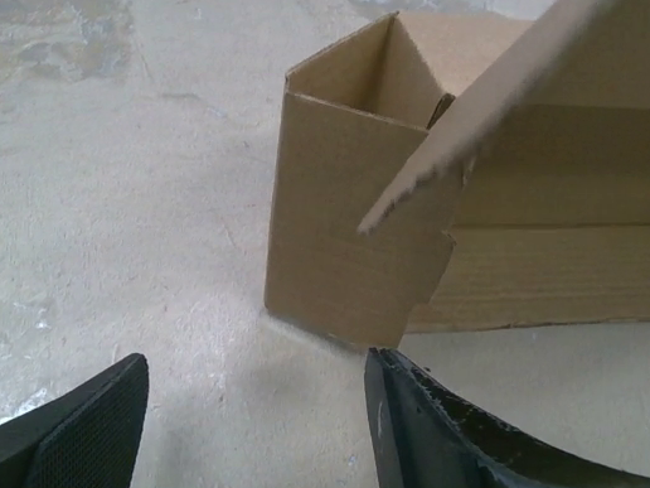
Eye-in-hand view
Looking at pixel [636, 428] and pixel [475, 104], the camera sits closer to pixel [475, 104].
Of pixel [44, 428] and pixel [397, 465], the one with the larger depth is pixel [397, 465].
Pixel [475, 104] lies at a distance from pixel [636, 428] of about sixteen centimetres.
